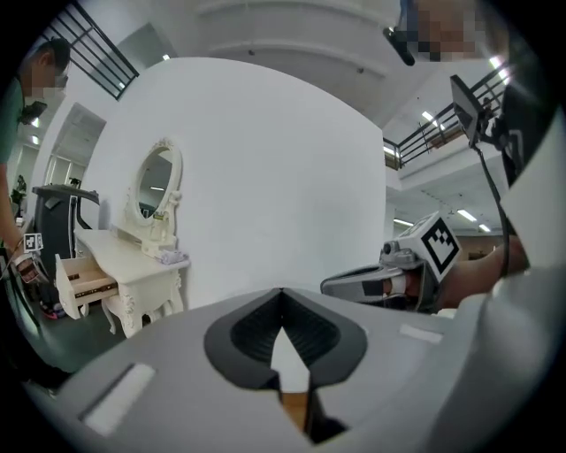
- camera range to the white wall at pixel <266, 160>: 793 millimetres
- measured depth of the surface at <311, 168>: 794 millimetres
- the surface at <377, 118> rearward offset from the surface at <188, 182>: 2276 millimetres
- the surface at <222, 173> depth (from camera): 785 millimetres
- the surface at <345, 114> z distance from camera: 823 millimetres
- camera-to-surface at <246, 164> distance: 790 millimetres
